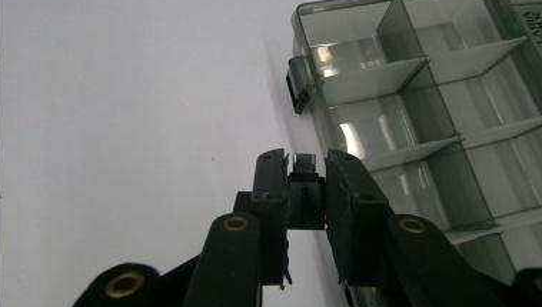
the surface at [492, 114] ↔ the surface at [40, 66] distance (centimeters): 31.1
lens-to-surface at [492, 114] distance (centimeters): 20.6
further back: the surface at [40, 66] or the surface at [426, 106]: surface at [40, 66]
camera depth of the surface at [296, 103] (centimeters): 19.4
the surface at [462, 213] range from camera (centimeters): 17.1
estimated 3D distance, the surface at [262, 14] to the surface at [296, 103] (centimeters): 8.3
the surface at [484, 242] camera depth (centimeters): 16.0
